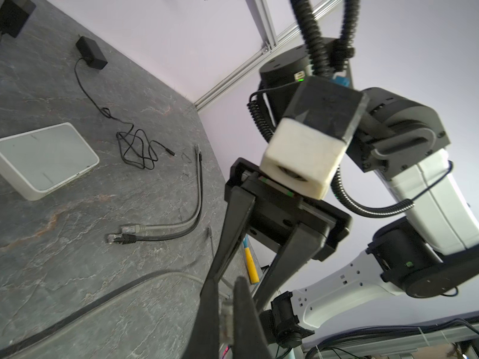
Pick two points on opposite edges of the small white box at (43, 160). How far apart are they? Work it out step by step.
Actual size ≈ 7.4 cm
Opposite edges: (27, 132), (58, 187)
Apparent size = √((58 - 27)² + (187 - 132)²) = 63 px
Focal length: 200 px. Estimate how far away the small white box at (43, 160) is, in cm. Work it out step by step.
Depth = focal length · actual size / apparent size = 200 · 7.4 / 63 = 23.5 cm
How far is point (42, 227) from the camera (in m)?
0.24
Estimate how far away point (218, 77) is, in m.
0.87
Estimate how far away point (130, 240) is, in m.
0.32
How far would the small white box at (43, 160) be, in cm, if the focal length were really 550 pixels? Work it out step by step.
Depth = focal length · actual size / apparent size = 550 · 7.4 / 63 = 64.6 cm
